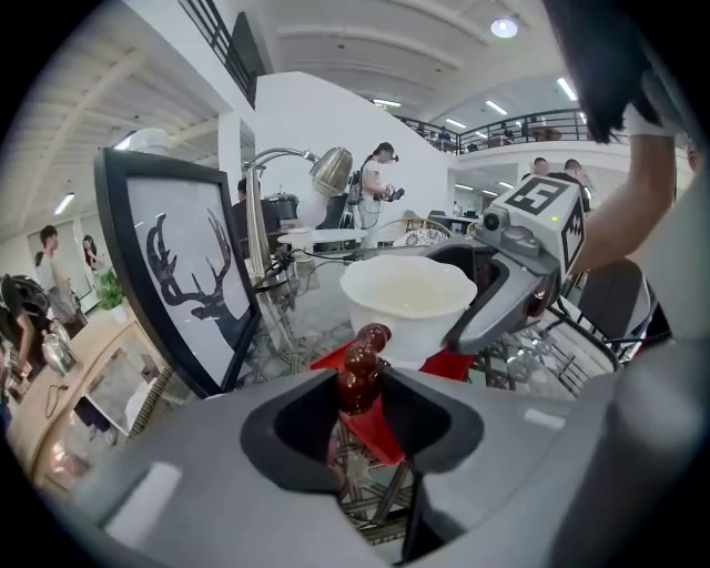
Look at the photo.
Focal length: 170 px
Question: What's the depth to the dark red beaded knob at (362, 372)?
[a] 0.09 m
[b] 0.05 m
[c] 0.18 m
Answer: a

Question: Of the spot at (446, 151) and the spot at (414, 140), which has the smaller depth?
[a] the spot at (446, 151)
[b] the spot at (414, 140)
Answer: b

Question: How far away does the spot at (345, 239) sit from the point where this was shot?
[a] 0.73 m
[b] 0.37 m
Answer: a

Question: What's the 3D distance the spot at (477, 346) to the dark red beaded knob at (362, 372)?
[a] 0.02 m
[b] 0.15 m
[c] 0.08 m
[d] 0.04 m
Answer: c

